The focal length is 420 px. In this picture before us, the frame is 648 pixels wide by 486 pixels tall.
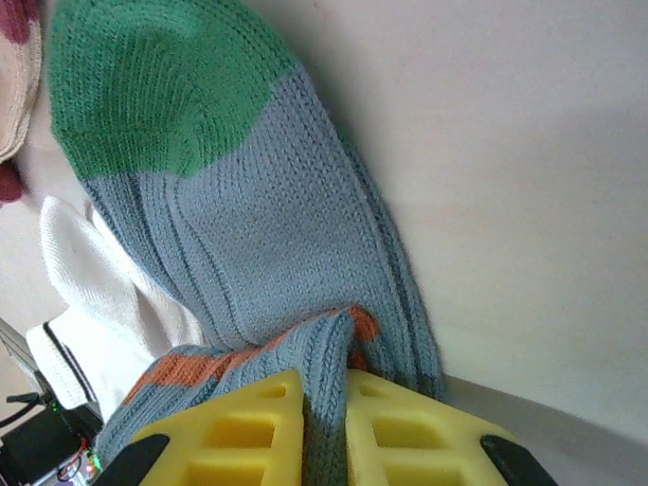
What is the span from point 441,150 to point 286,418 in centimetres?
5.2

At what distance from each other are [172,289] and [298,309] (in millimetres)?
45

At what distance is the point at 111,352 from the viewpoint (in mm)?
239

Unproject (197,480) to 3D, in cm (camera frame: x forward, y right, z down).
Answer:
(6.0, -1.8, 3.5)

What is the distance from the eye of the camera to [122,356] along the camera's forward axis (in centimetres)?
22.7

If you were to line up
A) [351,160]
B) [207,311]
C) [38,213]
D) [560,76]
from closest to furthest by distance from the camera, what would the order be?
[560,76] < [351,160] < [207,311] < [38,213]

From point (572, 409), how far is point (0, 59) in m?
0.207

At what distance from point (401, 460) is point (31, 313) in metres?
0.454

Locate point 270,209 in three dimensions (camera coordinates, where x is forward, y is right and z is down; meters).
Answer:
(0.089, -0.011, -0.007)

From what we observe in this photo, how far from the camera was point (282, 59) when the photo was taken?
7.4cm

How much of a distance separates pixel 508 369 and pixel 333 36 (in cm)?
7.0

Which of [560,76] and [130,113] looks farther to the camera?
[130,113]

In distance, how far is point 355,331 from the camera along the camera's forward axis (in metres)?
0.086

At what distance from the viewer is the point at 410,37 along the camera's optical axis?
0.065 meters

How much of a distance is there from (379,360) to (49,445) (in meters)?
0.470

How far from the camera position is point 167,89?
9.1 cm

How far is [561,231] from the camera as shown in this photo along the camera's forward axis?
6.3 cm

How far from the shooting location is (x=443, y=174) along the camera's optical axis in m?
0.072

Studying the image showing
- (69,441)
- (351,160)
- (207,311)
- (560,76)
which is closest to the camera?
(560,76)

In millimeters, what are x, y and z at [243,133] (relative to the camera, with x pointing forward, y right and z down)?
(85, -17, -22)

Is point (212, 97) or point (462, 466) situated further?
point (212, 97)

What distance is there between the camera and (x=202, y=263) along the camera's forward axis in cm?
11.0
